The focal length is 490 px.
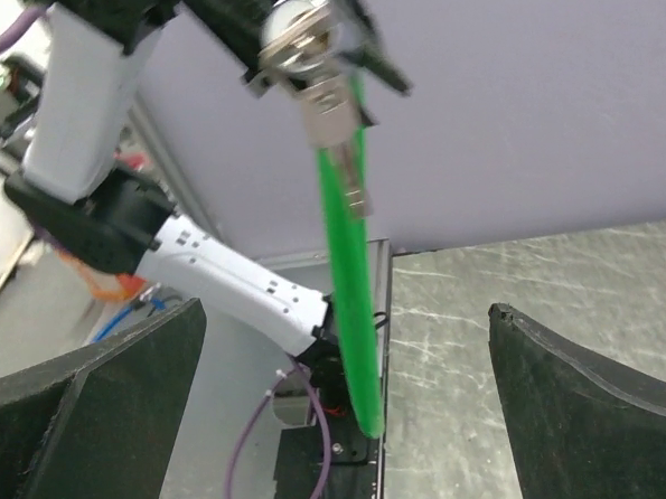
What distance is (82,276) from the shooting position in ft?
2.859

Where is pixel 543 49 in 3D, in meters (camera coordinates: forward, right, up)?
(0.600, 0.267, 0.253)

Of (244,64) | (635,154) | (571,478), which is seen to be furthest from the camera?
(635,154)

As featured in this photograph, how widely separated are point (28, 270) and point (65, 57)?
9.404 ft

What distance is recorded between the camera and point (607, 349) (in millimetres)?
580

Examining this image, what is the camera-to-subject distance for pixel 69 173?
42.3cm

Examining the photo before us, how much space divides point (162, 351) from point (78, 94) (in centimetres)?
31.7

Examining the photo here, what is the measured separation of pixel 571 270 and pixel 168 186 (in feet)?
2.062

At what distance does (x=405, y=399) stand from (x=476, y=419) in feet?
0.298

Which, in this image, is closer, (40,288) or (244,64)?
(244,64)

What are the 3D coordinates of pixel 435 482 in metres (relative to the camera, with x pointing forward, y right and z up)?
(0.524, 0.113, -0.257)

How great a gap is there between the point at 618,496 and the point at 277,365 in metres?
0.662

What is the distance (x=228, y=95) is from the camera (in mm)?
699

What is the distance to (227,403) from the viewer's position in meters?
0.682

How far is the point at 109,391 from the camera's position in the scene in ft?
0.320

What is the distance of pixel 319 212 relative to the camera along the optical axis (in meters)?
0.825

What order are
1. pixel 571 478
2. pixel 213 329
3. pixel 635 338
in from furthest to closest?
pixel 213 329, pixel 635 338, pixel 571 478

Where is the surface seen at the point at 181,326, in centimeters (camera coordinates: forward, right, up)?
(13.5, -4.1, -2.1)

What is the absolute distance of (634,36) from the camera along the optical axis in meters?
0.576

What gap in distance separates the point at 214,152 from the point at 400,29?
0.337 meters

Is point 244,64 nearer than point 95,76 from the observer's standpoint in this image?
Yes

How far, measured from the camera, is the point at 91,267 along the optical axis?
482mm

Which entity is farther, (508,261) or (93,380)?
(508,261)
